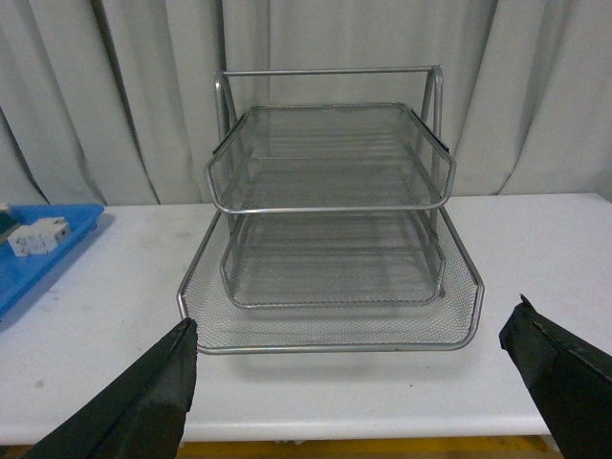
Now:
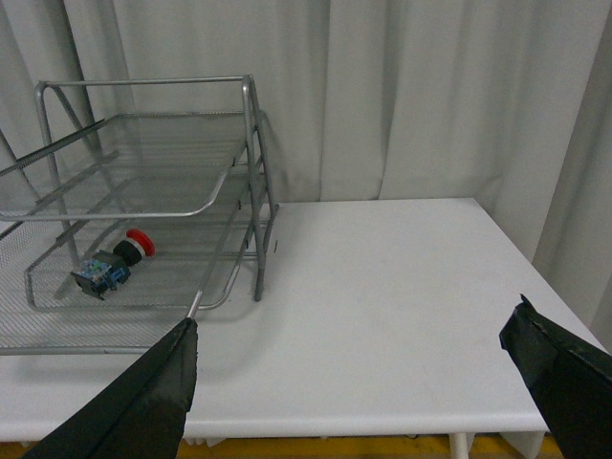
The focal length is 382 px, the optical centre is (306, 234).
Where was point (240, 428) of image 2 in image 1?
[238, 431]
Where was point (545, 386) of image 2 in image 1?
on the gripper
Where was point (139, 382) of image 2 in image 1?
on the gripper
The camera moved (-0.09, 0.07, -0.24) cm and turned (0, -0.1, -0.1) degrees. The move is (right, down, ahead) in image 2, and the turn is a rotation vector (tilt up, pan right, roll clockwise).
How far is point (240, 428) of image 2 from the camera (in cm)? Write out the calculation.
Same point in image 1: (238, 431)
Lens distortion: small
With the camera's turn undone = (238, 431) rotated by (0, 0.1, 0.1) degrees = (238, 431)
Shift in y = 431 - 428 = 3 px, too small to triangulate
Depth by eye ≈ 36.0 cm
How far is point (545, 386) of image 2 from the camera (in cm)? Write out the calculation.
Same point in image 1: it moves with the camera, so can't triangulate
Depth by eye ≈ 8.6 cm
